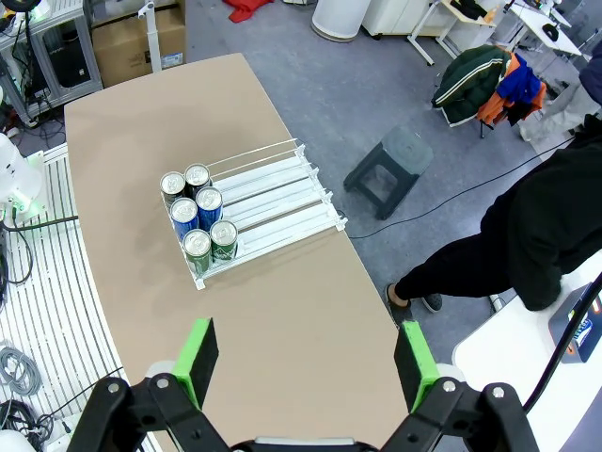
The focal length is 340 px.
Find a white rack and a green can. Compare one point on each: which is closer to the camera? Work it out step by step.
White rack: at (277, 201), depth ≈ 81.4 cm
Green can: at (198, 240), depth ≈ 60.0 cm
Compare the depths: 60.0 < 81.4
Answer: green can
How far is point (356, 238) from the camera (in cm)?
185.2
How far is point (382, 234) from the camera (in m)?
1.904
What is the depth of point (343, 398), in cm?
67.8
